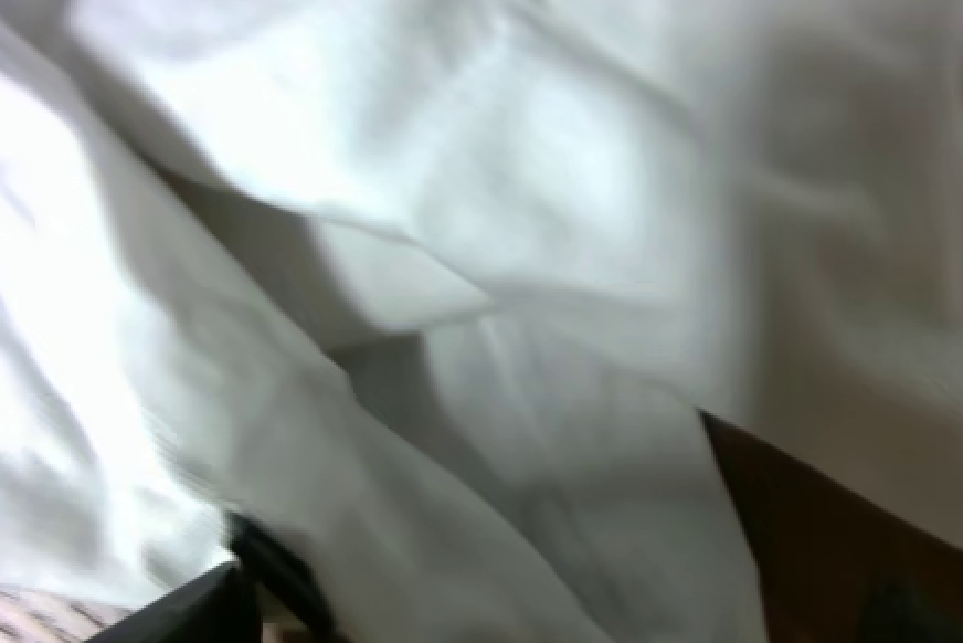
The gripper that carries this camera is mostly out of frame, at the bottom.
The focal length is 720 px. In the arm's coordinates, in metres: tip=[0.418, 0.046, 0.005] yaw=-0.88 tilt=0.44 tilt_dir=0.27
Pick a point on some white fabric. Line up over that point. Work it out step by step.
White fabric: at (847, 204)
Going straight down, the gripper lands at: (551, 614)
Offset right in the image ≈ 0.046 m
Offset up in the image ≈ 0.059 m
Image right, in the arm's axes = (cos(yaw), sin(yaw)) = (cos(-0.88), sin(-0.88)) = (0.637, -0.771)
Image up, in the arm's axes = (-sin(yaw), cos(yaw)) = (0.771, 0.637)
Move = offset right × image right + offset up × image up = 0.046 × (0.637, -0.771) + 0.059 × (0.771, 0.637) = (0.075, 0.002) m
Target = tip + move = (0.418, 0.046) + (0.075, 0.002) = (0.493, 0.048) m
Distance to move = √(0.075² + 0.002²) = 0.075 m
Lined up before the move (within 0.02 m)? 0.075 ≥ 0.02, so no
